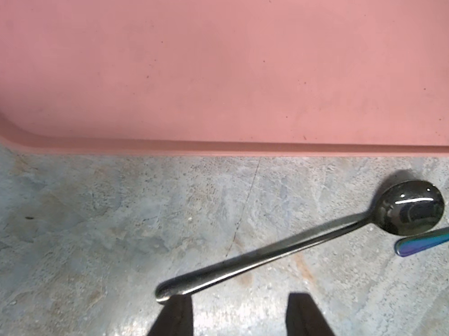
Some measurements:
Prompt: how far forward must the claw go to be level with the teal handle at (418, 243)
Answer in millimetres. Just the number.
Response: 112

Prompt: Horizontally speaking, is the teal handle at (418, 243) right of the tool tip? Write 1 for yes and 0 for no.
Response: 1

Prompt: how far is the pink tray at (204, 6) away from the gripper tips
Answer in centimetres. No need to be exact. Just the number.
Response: 16

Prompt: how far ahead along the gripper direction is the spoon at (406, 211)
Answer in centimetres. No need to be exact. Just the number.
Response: 11

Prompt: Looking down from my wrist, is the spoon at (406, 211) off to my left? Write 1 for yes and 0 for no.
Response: 0

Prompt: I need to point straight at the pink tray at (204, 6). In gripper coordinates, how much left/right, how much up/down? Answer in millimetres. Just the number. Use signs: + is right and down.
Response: [-23, -68]

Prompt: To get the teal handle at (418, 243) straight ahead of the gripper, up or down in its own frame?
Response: down

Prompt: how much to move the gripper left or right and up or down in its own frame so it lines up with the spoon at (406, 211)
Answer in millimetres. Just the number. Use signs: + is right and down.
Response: [117, 55]

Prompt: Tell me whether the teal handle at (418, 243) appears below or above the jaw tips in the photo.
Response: above

